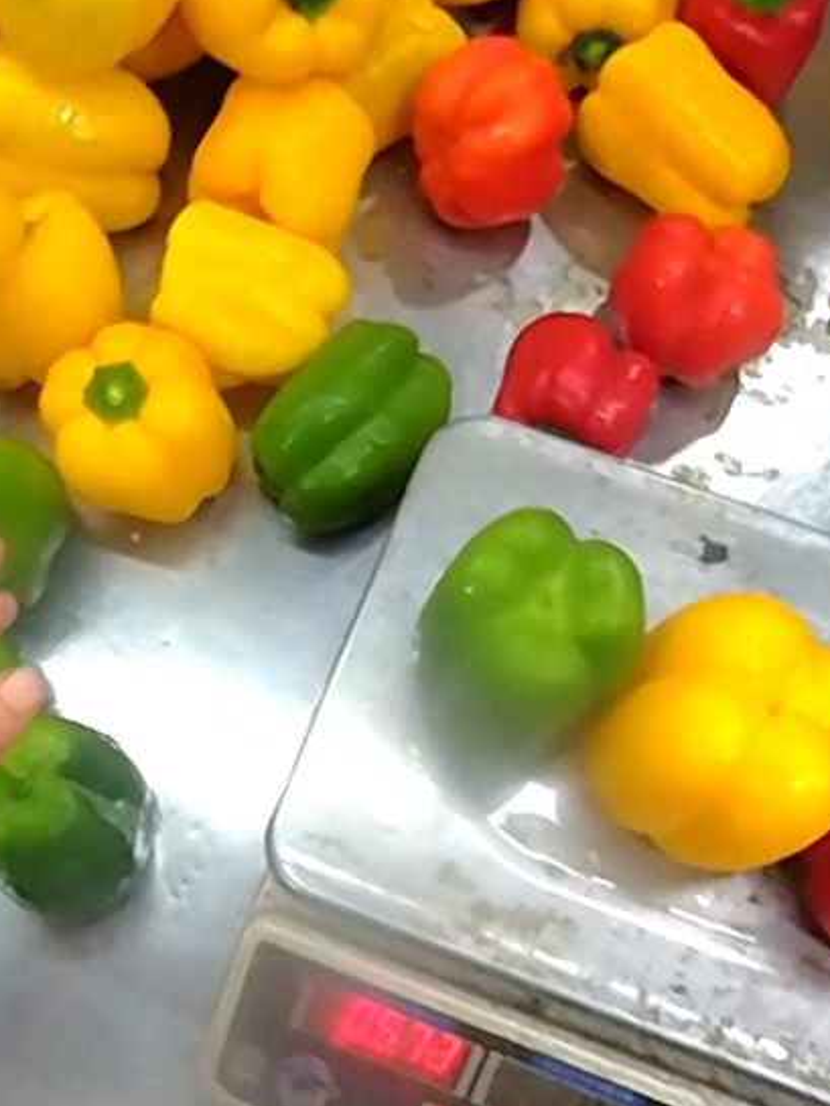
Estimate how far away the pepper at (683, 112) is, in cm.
63.9
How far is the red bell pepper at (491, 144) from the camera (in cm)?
62.9
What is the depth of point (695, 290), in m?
0.579
